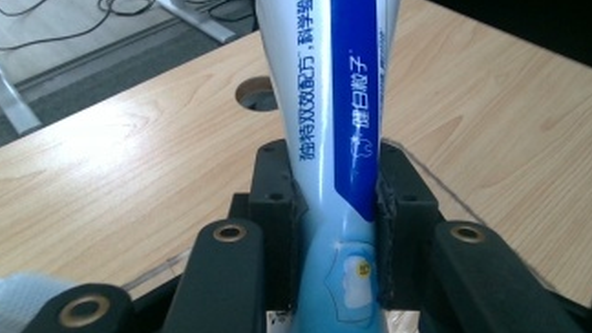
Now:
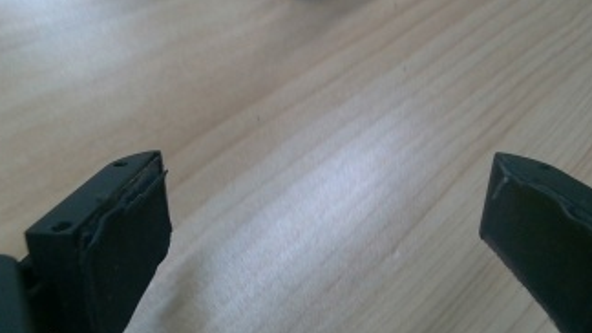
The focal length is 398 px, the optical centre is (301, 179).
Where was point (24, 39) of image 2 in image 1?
out of view
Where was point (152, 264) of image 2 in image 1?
on the gripper
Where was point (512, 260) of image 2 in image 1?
on the gripper
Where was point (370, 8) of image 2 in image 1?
out of view
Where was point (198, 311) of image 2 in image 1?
out of view
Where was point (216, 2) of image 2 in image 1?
out of view
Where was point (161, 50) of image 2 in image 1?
out of view
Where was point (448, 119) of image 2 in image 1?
out of view
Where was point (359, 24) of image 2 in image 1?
out of view
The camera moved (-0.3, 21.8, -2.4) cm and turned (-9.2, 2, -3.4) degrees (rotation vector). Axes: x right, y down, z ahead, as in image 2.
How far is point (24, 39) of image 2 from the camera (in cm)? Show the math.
Same point in image 1: out of view, so can't triangulate
Depth ≈ 16.4 cm
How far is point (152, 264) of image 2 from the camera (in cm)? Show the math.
Same point in image 1: it moves with the camera, so can't triangulate
Depth ≈ 9.2 cm
